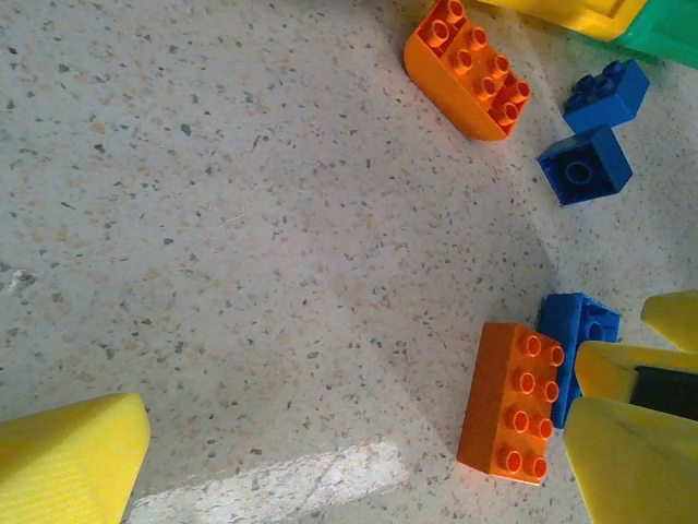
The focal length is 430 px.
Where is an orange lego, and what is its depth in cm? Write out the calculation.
Location: (469, 81)
Edge pixels: (422, 23), (511, 131)
Span in pixels = √((511 - 422)² + (131 - 23)²) = 140 px
True span ≈ 6.2 cm
Distance from the camera = focal length · true span / span in pixels = 430 · 6.2 / 140 = 19.0 cm
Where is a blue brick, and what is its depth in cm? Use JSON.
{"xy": [606, 98], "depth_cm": 22.4}
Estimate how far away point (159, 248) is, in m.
0.14
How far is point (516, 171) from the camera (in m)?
0.22
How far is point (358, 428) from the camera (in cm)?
16.6
